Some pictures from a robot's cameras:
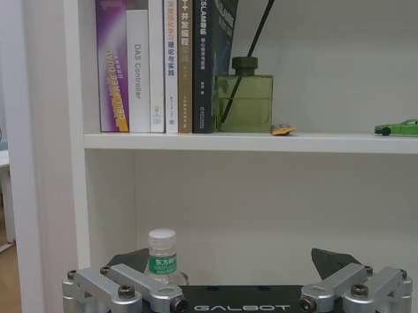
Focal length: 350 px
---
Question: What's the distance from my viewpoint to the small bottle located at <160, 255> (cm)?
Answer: ~48.4 centimeters.

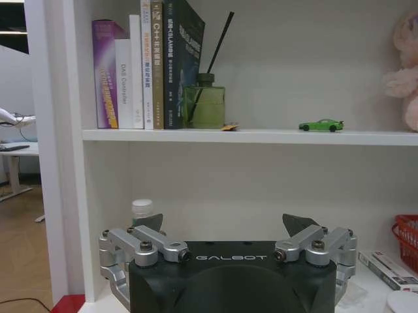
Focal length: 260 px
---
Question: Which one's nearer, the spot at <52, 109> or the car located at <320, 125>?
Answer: The car located at <320, 125>.

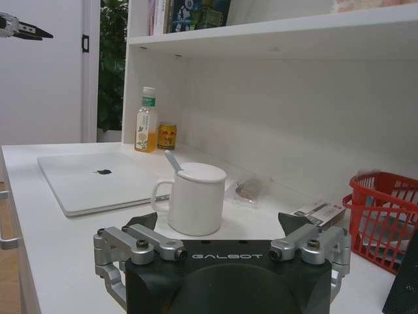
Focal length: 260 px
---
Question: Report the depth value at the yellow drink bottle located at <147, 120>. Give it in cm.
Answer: ~79.7 centimeters.

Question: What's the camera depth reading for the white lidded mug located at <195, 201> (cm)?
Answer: ~38.9 centimeters.

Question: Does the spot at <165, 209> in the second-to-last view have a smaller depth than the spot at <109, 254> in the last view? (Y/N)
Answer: N.

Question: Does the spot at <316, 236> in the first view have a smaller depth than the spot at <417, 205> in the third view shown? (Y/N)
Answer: N.

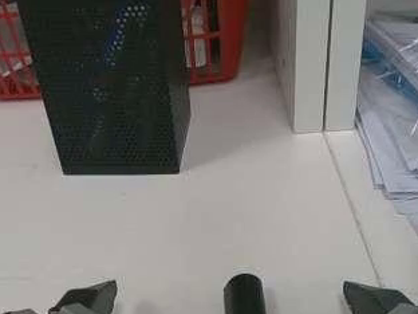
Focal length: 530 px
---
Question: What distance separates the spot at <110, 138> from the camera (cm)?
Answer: ~29.9 centimeters.

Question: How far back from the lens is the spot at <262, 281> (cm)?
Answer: ~23.7 centimeters.

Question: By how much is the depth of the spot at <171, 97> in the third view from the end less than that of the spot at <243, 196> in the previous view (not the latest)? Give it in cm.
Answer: 7.5 centimeters.

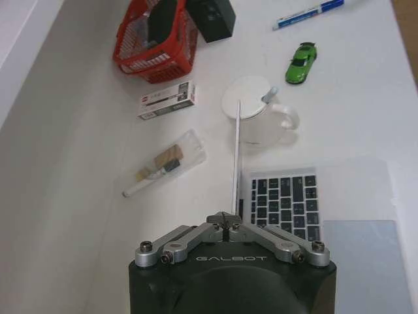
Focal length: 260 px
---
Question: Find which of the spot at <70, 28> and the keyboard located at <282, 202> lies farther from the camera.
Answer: The spot at <70, 28>.

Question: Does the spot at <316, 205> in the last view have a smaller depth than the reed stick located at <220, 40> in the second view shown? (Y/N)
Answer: Y.

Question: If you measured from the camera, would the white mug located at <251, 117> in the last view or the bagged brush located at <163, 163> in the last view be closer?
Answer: The white mug.

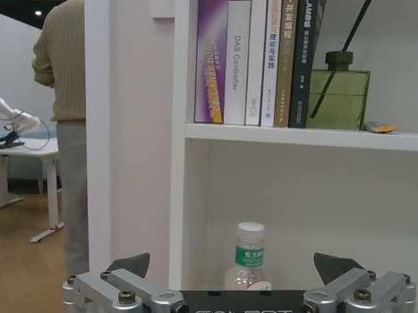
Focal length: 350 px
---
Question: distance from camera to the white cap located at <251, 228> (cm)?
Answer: ~49.4 centimeters.

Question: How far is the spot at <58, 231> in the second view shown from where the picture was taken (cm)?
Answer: ~74.5 centimeters.

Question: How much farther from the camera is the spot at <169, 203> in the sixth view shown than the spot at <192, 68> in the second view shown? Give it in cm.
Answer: 14.3 centimeters.

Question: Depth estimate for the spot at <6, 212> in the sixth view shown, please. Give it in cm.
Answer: ~342.0 centimeters.

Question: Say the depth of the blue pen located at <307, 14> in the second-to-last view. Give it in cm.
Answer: ~52.2 centimeters.

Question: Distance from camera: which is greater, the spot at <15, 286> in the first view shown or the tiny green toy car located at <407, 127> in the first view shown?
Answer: The spot at <15, 286> in the first view shown.

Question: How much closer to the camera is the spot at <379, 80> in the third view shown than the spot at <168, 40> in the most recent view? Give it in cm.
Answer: 19.2 centimeters.

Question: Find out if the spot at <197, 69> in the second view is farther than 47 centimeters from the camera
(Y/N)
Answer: Y.

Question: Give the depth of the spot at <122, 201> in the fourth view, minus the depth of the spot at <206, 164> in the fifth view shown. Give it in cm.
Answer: -21.1 centimeters.

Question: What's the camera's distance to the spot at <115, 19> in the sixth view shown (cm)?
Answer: ~70.8 centimeters.

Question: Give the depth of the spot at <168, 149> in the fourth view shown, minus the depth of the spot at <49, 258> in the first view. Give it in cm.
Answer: -43.8 centimeters.

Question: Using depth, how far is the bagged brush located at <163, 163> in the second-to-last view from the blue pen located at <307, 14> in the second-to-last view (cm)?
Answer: ~42.5 centimeters.

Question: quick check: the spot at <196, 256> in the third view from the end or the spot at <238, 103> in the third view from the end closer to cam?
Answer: The spot at <196, 256> in the third view from the end.

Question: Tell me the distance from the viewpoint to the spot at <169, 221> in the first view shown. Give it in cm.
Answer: ~70.6 centimeters.

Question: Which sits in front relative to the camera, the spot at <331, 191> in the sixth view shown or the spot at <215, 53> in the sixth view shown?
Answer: The spot at <215, 53> in the sixth view shown.

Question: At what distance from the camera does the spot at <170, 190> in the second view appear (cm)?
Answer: ~71.2 centimeters.

